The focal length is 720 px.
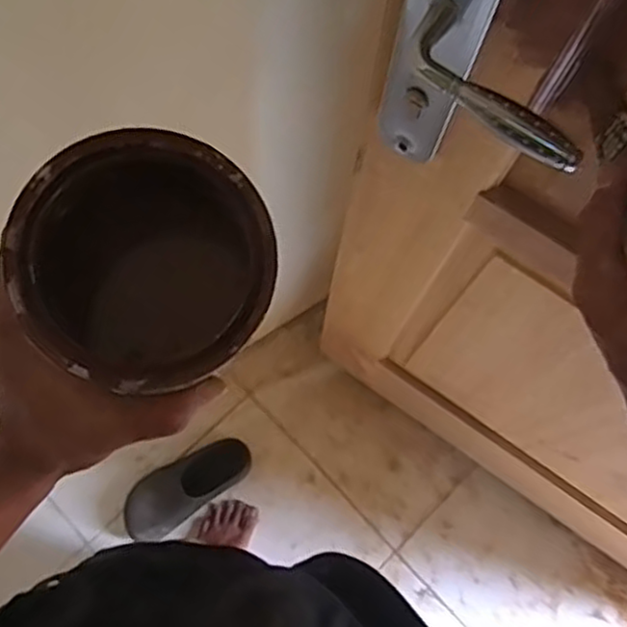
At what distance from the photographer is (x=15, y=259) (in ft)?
0.891

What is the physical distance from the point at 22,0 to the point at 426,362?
71.0 centimetres

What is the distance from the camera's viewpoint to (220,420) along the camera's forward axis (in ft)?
4.396

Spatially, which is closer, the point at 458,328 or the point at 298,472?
the point at 458,328

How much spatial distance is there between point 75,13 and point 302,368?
0.942m

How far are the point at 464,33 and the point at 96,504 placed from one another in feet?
3.755

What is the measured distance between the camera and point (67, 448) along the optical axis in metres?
0.343

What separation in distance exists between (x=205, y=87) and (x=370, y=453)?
89.2 cm

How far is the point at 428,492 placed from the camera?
1.308m

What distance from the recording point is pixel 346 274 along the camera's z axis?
2.879 feet

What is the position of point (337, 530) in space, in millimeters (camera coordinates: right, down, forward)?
(44, 391, 1311)

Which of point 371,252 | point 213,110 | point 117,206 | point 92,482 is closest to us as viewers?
point 117,206

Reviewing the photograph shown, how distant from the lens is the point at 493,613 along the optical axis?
124.3cm

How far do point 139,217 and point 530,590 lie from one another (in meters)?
1.177

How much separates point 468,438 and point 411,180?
0.837 metres

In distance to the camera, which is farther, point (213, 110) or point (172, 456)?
point (172, 456)

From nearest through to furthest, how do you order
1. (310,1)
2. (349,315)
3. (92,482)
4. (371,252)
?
(310,1) < (371,252) < (349,315) < (92,482)

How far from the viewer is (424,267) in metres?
0.733

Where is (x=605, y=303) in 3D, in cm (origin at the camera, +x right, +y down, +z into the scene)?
(13.0, -0.4, 32.1)

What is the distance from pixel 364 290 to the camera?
888mm

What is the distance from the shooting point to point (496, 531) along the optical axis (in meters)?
1.321

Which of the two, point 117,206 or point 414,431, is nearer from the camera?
point 117,206

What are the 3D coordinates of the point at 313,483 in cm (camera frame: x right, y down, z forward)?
(0.0, 31.1, 132.9)
